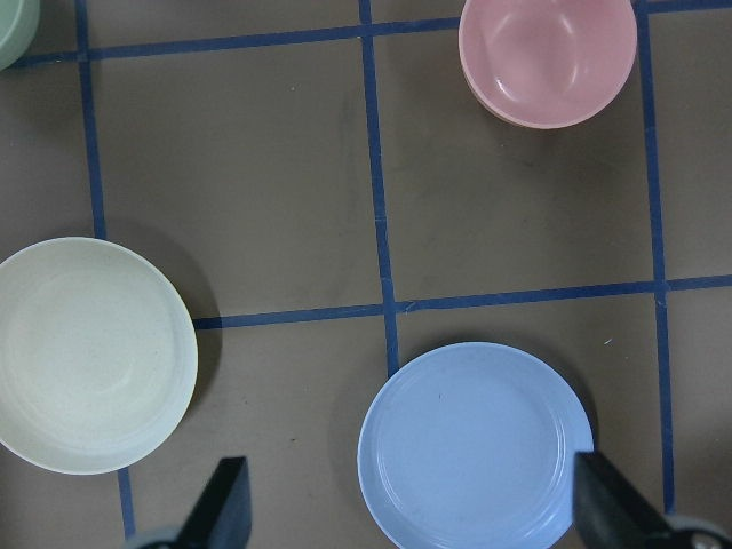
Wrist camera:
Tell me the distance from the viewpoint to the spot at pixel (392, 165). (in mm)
464 millimeters
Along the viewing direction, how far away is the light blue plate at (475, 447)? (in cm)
47.3 centimeters
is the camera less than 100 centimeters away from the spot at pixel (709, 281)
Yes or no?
yes
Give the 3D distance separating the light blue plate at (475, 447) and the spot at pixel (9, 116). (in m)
0.501 meters
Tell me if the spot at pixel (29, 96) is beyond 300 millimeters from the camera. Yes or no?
yes
